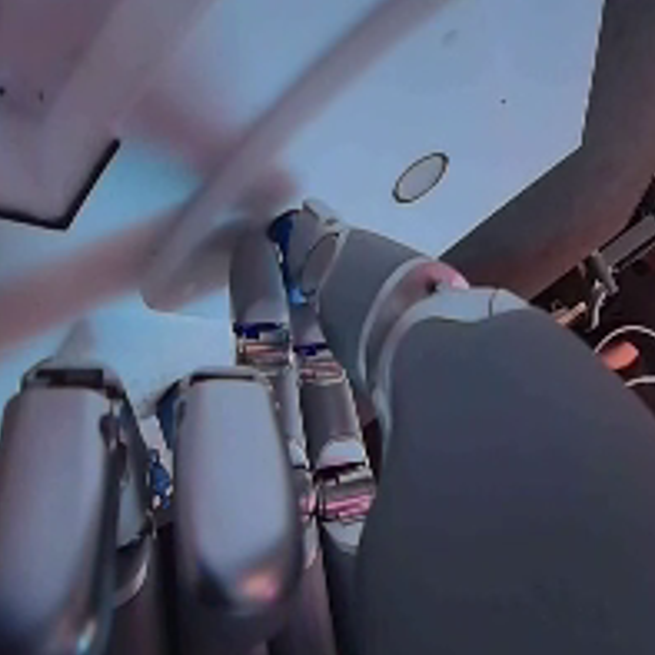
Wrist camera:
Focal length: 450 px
### Compute the depth of pixel (251,270) in camera coordinates.
A: 19 cm
B: 8 cm
C: 13 cm
C

### Compute the depth of pixel (317,184) in camera coordinates.
A: 13 cm
B: 9 cm
A

### Compute the depth of pixel (151,254) in camera coordinates.
A: 25 cm
B: 12 cm
B

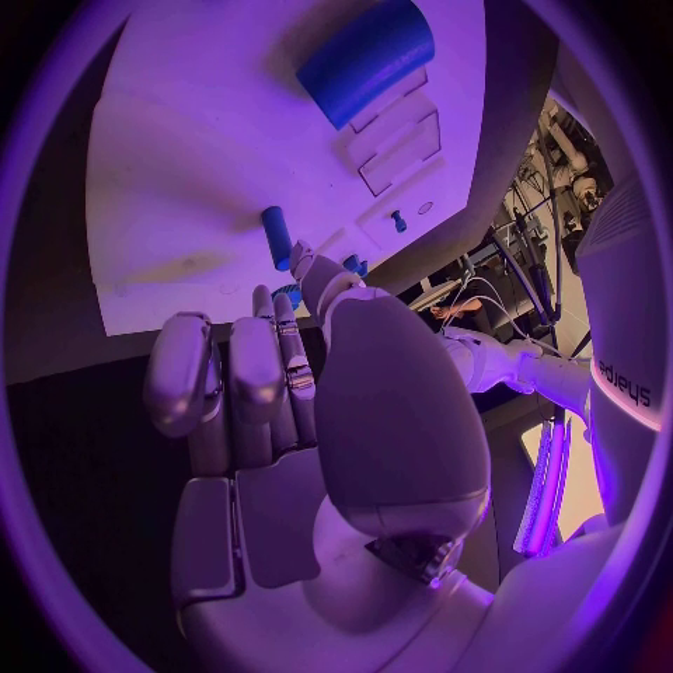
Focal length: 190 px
### Compute the depth of pixel (299,149) in camera coordinates.
A: 20 cm
B: 10 cm
C: 39 cm
B

### Compute the depth of pixel (418,143) in camera coordinates.
A: 10 cm
B: 18 cm
C: 6 cm
A

### Compute the depth of pixel (213,202) in camera coordinates.
A: 18 cm
B: 10 cm
B

